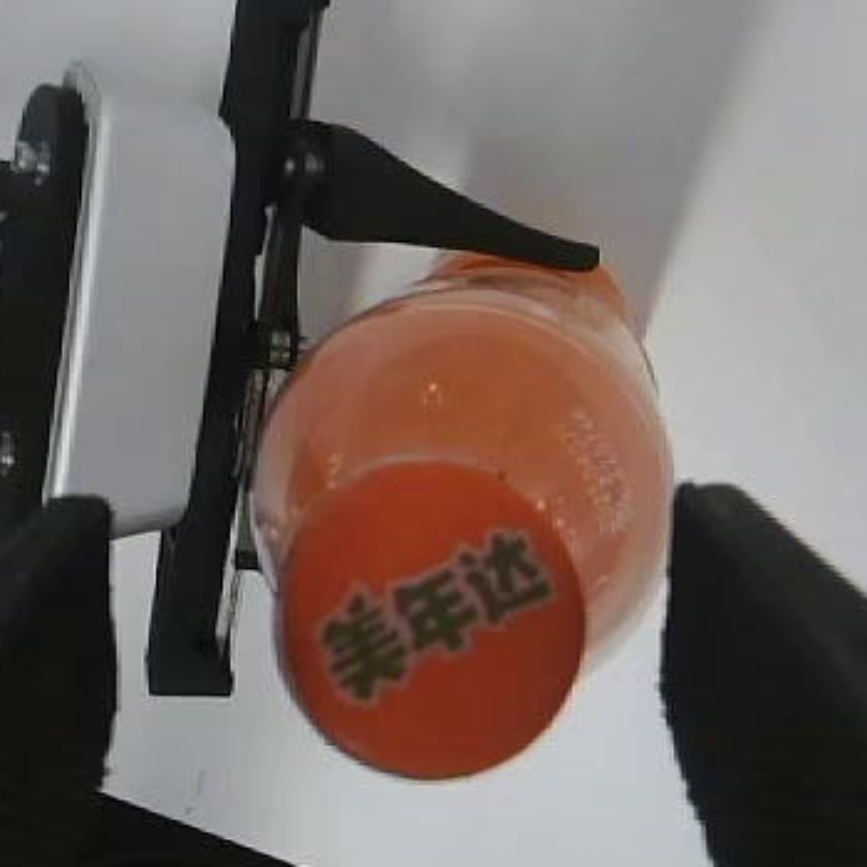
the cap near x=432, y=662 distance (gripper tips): 1 centimetre.
